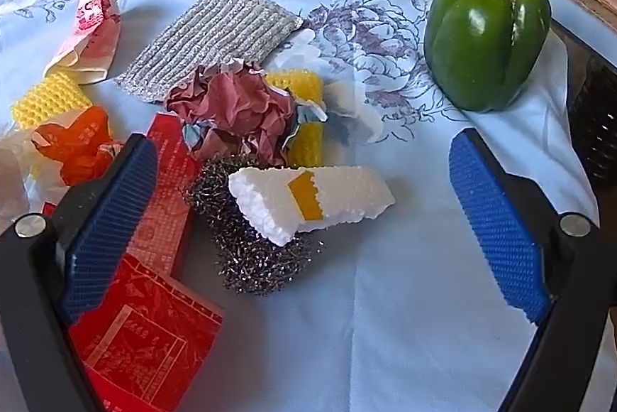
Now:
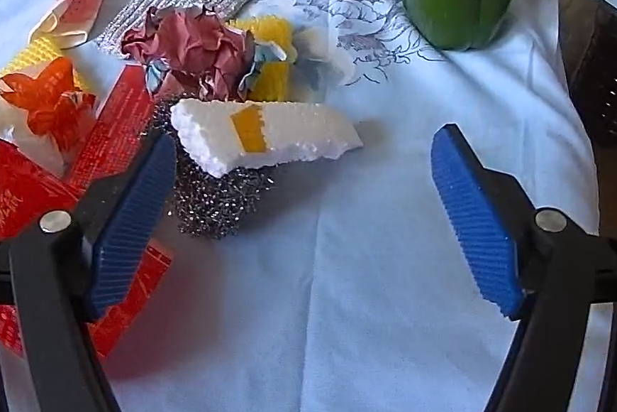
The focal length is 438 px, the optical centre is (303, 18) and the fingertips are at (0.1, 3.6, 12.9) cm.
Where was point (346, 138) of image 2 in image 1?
[384, 200]
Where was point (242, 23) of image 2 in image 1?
[273, 77]
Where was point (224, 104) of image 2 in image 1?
[280, 172]
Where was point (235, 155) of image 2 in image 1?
[296, 224]
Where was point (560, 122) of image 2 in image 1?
[570, 181]
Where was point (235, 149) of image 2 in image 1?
[295, 218]
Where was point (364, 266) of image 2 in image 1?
[399, 316]
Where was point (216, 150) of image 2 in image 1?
[280, 220]
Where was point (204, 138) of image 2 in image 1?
[267, 209]
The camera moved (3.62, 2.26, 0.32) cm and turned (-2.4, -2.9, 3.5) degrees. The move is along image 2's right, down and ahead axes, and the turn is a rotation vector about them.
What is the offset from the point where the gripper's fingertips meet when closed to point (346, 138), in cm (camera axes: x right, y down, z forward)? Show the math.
Same point in image 1: (384, 200)
Lens distortion: too large to triangulate
Depth by eye ≈ 20.7 cm
Right of the camera = (x - centre x) · depth / focal length = (346 - 303) · 20.7 / 438 = 2.0 cm
Down from the camera = (y - centre y) · depth / focal length = (138 - 18) · 20.7 / 438 = 5.7 cm
From the fingertips = (right, down, depth) - fingertips = (2.0, 5.7, 20.7) - (0.1, 3.6, 12.9) = (1.9, 2.1, 7.8) cm
Between the fingers? no
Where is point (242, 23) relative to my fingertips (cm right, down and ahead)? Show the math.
Same point in image 1: (273, 77)
Lens distortion: small
Without the rotation = (273, 77) rotated by (2.4, 2.9, -3.5) degrees = (298, 59)
Shift in x = 298 - 242 = 56 px
Pixels from centre = 298 - 303 = -5 px
Depth = (focal length · move right - pixels from centre · move ahead) / shift = (438 · 3.62 - (-5) · 0.32) / 56 = (1585.56 - (-1.6)) / 56 = 1587.16 / 56 = 28.3 cm
Right of the camera = (x - centre x) · depth / focal length = (242 - 303) · 28.3 / 438 = -3.9 cm
Down from the camera = (y - centre y) · depth / focal length = (23 - 18) · 28.3 / 438 = 0.3 cm
From the fingertips = (right, down, depth) - fingertips = (-3.9, 0.3, 28.3) - (0.1, 3.6, 12.9) = (-4.0, -3.3, 15.4) cm
Between the fingers? no
